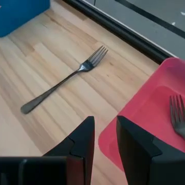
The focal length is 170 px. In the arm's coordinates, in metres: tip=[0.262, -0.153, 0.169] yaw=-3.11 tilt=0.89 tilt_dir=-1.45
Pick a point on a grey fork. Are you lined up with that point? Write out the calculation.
Grey fork: at (180, 121)
Going straight down, the gripper lands at: (111, 161)
Gap right in the picture ≈ 0.117 m
Gap up in the picture ≈ 0.059 m
Picture right, in the arm's axes = (cos(yaw), sin(yaw)) = (cos(-3.11), sin(-3.11)) = (-1.000, -0.032)
Picture up, in the arm's axes = (-sin(yaw), cos(yaw)) = (0.032, -1.000)
Move = gap right × picture right + gap up × picture up = 0.117 × (-1.000, -0.032) + 0.059 × (0.032, -1.000) = (-0.115, -0.063) m
Target = tip + move = (0.262, -0.153) + (-0.115, -0.063) = (0.147, -0.216) m
Distance to move = √((-0.115)² + (-0.063)²) = 0.131 m
Lined up (within 0.02 m)? 0.131 ≥ 0.02, so no
